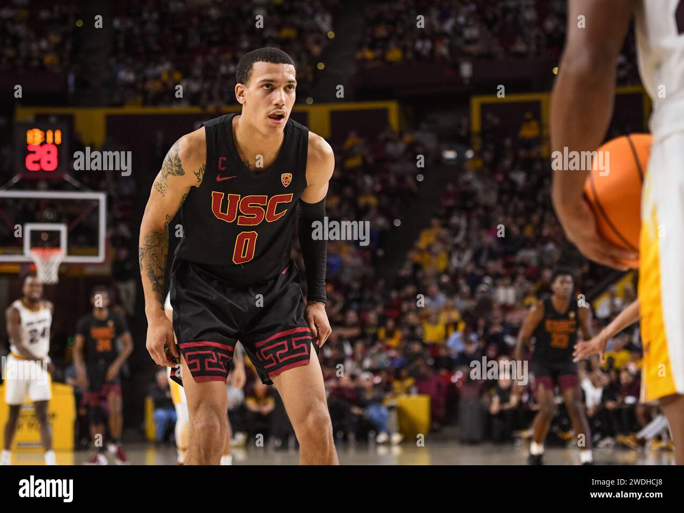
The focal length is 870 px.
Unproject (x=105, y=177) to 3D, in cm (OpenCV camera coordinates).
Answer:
(-455, -152, 1674)

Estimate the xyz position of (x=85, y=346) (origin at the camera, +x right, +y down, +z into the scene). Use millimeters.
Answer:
(-2824, 988, 9543)

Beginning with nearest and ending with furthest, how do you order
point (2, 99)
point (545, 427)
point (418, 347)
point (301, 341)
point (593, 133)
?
point (593, 133) → point (301, 341) → point (545, 427) → point (418, 347) → point (2, 99)

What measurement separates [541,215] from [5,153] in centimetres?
1051

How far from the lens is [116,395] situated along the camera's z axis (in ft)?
31.4

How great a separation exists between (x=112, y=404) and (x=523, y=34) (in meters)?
12.6

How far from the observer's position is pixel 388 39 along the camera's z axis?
19.2m

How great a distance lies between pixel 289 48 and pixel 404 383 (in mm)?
10154

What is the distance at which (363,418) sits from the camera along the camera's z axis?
11266 millimetres

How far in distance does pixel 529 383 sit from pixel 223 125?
26.1 ft

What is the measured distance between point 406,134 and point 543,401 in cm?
1022

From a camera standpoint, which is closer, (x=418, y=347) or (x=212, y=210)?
(x=212, y=210)

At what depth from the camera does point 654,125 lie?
66.1 inches

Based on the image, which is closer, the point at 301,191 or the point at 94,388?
the point at 301,191

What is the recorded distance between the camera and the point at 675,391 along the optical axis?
5.20 ft

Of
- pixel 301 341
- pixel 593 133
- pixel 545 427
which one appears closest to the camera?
pixel 593 133

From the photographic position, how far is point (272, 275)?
3.99 metres

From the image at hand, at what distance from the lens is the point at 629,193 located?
1930mm

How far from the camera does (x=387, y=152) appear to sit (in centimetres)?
1717

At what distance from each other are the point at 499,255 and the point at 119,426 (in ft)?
23.2

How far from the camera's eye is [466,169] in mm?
16722

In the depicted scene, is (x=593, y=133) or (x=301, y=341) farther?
(x=301, y=341)
